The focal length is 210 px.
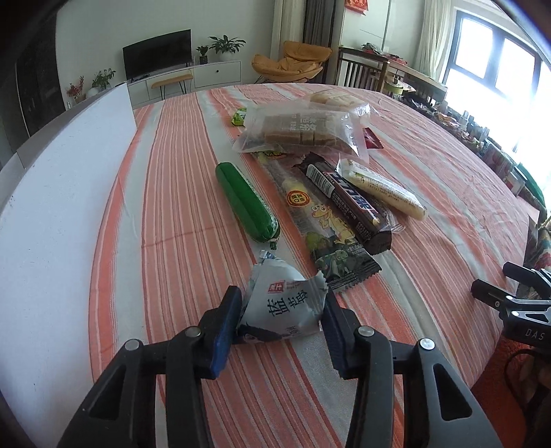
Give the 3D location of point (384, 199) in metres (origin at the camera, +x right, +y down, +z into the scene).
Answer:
(0.092, -0.033, 0.166)

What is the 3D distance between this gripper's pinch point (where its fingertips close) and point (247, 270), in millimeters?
25

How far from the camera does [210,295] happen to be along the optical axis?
0.413ft

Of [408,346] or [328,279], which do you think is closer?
[408,346]

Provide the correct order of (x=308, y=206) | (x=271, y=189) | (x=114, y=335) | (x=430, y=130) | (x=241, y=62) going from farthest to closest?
(x=241, y=62) > (x=430, y=130) > (x=271, y=189) > (x=308, y=206) > (x=114, y=335)

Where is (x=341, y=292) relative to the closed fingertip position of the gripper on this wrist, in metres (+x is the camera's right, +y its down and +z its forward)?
(0.042, 0.001, 0.000)

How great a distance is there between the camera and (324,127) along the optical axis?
19.5cm

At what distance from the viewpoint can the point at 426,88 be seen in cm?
186.2

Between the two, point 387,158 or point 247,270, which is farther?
point 387,158

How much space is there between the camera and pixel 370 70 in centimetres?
145.0

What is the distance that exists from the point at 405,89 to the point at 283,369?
89.04 inches

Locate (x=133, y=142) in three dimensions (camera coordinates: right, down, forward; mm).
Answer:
(-230, -150, 254)

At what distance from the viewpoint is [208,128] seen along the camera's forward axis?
0.272 m

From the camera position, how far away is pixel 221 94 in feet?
1.311

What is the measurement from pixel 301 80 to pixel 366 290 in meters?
2.069

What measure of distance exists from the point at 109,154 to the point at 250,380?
0.886 ft

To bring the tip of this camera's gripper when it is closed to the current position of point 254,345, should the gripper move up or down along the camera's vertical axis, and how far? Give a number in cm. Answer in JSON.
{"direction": "down", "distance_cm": 2.6}

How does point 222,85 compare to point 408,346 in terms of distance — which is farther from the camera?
point 222,85

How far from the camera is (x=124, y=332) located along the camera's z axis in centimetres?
10.1

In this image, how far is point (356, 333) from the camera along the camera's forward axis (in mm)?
73

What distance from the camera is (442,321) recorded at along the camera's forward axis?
0.116 m

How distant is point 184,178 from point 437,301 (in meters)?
0.258

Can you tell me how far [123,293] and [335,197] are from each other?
6.98 inches

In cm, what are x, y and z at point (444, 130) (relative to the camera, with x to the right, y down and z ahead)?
(53.8, -34.4, 45.9)

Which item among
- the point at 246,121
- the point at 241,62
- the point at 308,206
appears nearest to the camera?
the point at 308,206

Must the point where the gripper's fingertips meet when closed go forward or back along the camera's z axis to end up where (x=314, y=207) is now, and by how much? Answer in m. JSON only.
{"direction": "forward", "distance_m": 0.028}

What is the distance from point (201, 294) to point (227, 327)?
51mm
